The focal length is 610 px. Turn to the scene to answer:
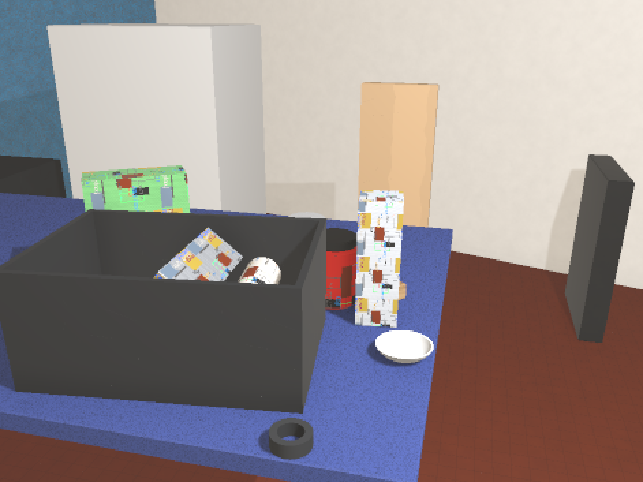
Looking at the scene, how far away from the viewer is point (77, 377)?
0.773 metres

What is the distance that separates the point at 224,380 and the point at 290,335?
10.8cm

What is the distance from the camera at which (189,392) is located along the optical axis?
2.497 feet

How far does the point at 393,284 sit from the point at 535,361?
1839 millimetres

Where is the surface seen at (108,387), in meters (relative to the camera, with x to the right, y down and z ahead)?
(-0.272, 0.186, 0.773)

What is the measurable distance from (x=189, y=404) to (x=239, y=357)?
0.102 m

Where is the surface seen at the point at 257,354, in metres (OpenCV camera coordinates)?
(-0.077, 0.136, 0.730)

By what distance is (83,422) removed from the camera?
73.2cm

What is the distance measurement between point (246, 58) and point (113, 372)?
1.794 m

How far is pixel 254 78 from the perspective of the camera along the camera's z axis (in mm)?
2444

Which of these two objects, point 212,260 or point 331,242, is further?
point 331,242

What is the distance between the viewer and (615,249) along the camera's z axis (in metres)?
2.542

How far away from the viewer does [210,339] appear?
731mm

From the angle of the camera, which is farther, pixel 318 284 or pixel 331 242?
pixel 331 242

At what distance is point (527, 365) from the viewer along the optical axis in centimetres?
251.5

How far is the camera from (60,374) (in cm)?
77.5

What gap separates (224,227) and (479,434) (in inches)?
59.05

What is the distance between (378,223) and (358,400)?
268mm

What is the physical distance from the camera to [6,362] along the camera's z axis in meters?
0.860

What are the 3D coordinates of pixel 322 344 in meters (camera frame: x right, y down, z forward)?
(0.002, 0.156, 0.913)
